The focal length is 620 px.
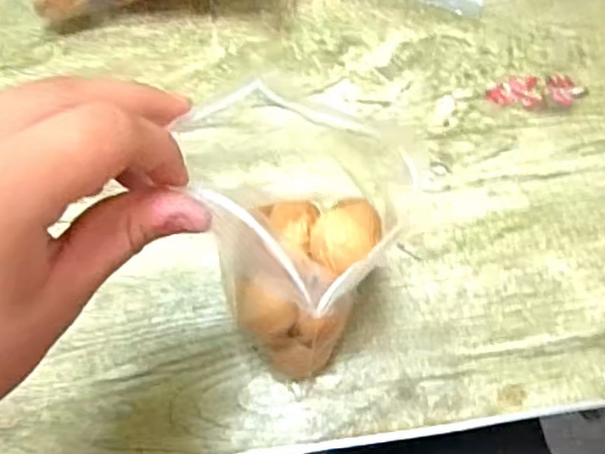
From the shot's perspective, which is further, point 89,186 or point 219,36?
point 219,36

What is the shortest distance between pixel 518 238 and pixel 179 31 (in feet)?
0.956

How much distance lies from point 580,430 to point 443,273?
747 mm

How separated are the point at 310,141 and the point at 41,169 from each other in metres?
0.282

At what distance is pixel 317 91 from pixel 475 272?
173mm

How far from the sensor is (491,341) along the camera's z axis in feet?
1.245

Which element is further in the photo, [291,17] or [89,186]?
[291,17]

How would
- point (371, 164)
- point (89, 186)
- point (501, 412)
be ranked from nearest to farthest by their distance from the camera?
point (89, 186) → point (501, 412) → point (371, 164)

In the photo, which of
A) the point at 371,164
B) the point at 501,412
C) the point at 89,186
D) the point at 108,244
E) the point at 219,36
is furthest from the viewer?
the point at 219,36

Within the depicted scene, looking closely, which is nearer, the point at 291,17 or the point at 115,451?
the point at 115,451

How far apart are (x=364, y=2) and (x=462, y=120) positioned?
127 mm

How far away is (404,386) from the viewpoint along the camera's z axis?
1.223ft

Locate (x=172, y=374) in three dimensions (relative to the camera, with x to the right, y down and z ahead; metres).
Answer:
(-0.076, 0.089, 0.386)

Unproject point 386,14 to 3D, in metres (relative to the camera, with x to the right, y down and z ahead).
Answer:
(0.067, -0.164, 0.478)

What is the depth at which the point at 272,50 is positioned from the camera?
469mm

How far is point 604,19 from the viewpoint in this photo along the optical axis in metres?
0.464

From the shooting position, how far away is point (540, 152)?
1.401 ft

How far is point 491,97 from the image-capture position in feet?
1.460

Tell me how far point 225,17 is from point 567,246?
302 mm

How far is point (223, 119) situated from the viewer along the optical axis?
444 millimetres

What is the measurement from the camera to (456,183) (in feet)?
1.370

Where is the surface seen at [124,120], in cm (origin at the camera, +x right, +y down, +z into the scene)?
(-5.0, -3.1, 18.5)

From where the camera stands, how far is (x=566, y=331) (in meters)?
0.379
